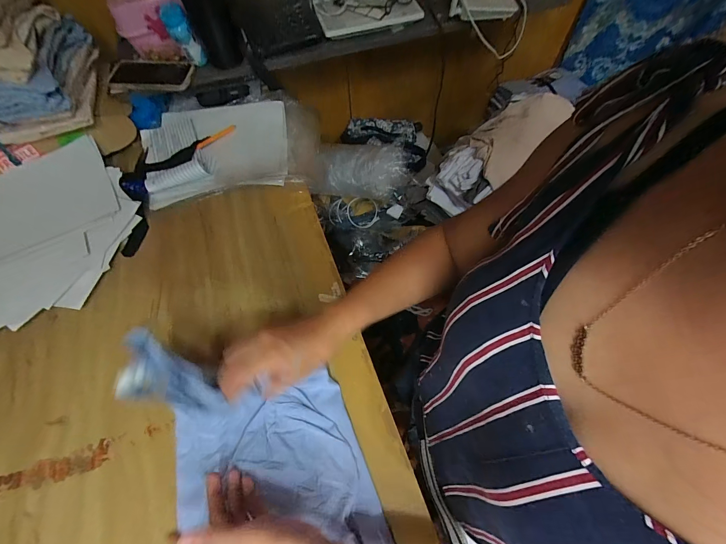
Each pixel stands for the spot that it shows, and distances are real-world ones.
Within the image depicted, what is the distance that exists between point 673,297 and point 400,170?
0.746 metres

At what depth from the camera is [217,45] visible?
0.640 m

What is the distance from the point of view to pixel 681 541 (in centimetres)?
13.8

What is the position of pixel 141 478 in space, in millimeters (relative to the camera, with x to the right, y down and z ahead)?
(-263, 246, 380)

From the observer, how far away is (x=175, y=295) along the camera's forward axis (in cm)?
48.2

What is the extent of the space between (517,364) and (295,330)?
193 mm

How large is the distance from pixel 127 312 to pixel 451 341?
1.531ft

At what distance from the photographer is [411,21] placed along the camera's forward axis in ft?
2.330

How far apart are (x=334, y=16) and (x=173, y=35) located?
13.25 inches

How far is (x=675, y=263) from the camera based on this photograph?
14.9 centimetres

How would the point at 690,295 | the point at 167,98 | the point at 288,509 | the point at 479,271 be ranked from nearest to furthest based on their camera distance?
1. the point at 690,295
2. the point at 479,271
3. the point at 288,509
4. the point at 167,98

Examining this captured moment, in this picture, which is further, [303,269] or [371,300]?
[303,269]

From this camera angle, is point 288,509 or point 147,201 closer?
point 288,509

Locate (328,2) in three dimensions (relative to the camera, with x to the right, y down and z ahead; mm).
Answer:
(-77, -610, 723)

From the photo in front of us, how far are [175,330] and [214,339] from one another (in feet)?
0.205

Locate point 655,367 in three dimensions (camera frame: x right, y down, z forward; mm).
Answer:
(139, 45, 152)

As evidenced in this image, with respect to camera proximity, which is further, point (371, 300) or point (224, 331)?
point (224, 331)

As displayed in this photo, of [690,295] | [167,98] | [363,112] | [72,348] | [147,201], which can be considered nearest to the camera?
[690,295]

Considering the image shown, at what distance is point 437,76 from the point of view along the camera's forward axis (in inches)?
37.80

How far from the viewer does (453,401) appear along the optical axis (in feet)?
1.013

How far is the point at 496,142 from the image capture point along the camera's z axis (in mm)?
790

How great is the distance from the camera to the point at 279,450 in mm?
368

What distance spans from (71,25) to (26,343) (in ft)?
1.922
